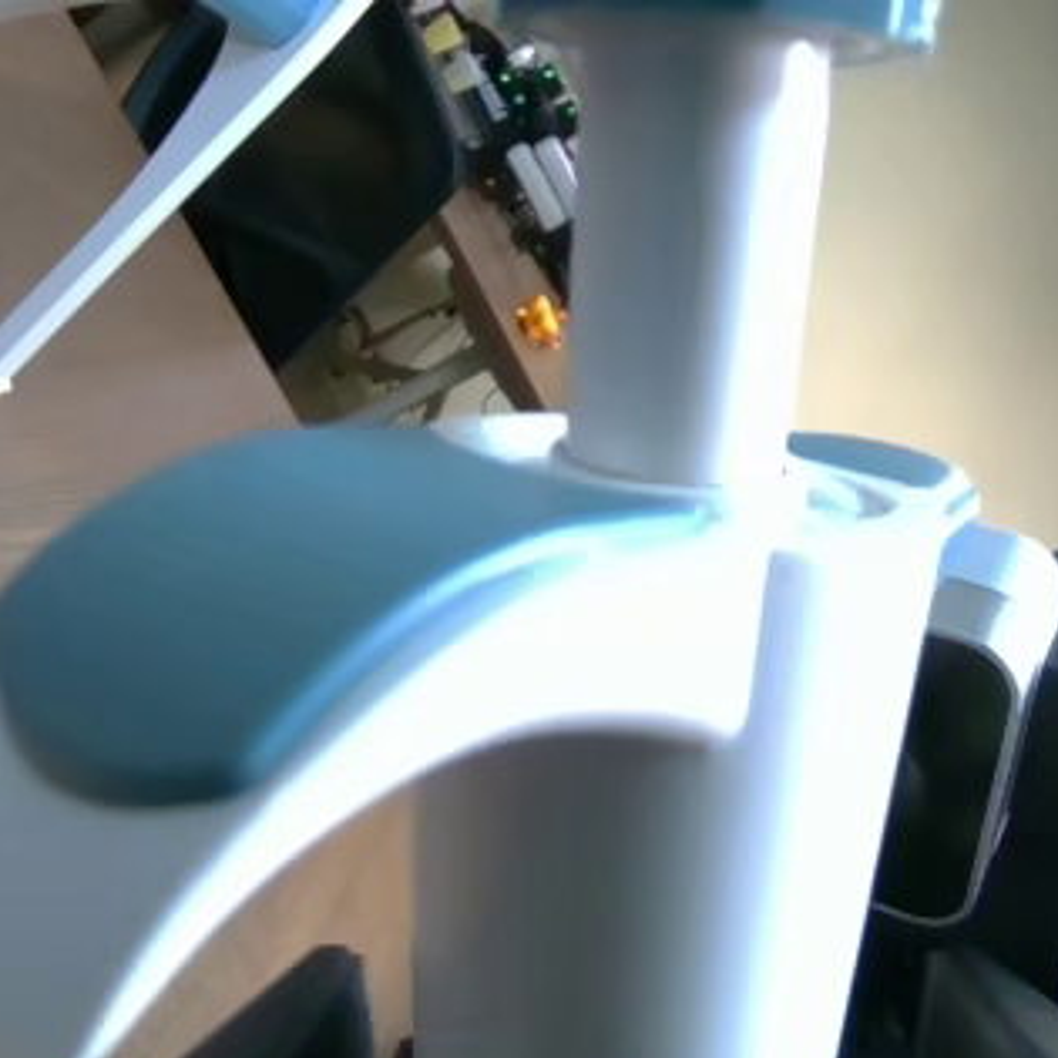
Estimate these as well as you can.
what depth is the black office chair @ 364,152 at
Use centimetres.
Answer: 103.9 centimeters.
